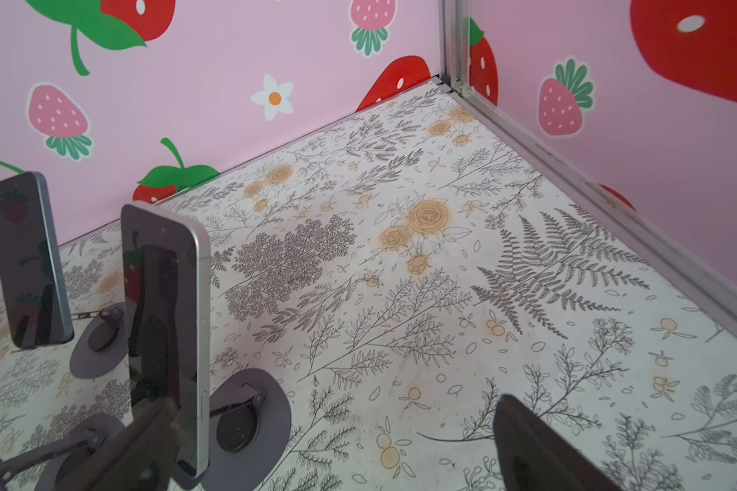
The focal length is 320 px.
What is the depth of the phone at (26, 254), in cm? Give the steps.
Physical size ≈ 14.6 cm
Endpoints: (12, 177), (44, 345)
Apparent size = sqrt((44 - 12)^2 + (345 - 177)^2) = 171 px
Distance = focal length * physical size / apparent size = 320 * 14.6 / 171 = 27.3 cm
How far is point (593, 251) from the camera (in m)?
0.27
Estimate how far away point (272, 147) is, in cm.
53.5
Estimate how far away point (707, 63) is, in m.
0.22
